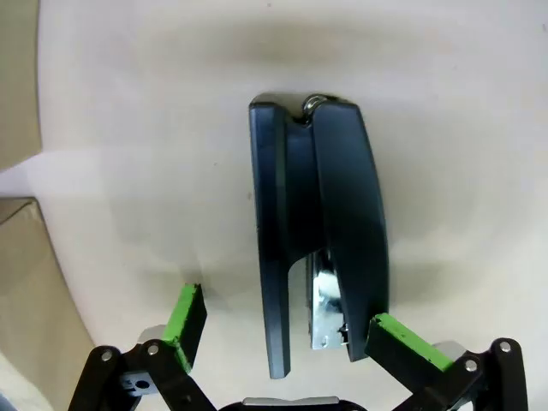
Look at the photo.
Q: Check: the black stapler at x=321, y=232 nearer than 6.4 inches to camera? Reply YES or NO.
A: YES.
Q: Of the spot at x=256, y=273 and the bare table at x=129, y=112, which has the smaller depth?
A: Going with the bare table at x=129, y=112.
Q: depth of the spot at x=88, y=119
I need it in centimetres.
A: Roughly 11.4 centimetres.
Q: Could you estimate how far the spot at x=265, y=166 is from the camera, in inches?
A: I'd say 3.6 inches.
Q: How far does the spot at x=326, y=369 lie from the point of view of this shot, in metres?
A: That's 0.171 metres.
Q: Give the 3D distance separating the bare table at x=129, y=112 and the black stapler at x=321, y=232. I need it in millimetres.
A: About 88 millimetres, straight-line.
